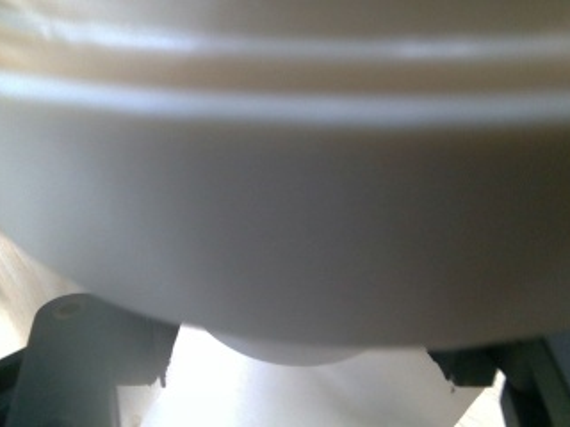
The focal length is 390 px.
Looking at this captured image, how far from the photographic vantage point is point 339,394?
7.20 inches

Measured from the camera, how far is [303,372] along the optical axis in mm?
192

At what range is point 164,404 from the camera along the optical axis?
0.176 meters

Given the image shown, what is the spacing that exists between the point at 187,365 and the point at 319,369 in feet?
0.224

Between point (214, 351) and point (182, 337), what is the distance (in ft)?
0.084

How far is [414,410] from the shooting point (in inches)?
6.83

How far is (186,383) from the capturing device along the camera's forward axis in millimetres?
184

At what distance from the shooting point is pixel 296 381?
189mm

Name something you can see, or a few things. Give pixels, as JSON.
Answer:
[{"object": "bottom cup", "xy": [287, 349]}, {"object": "white collar", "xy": [278, 221]}]

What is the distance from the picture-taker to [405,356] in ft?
0.600

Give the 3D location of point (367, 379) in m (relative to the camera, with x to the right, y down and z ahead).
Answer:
(0.038, 0.077, 0.182)

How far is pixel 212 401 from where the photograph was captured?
0.588ft

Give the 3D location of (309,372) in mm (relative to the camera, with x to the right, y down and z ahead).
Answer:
(11, 78, 192)
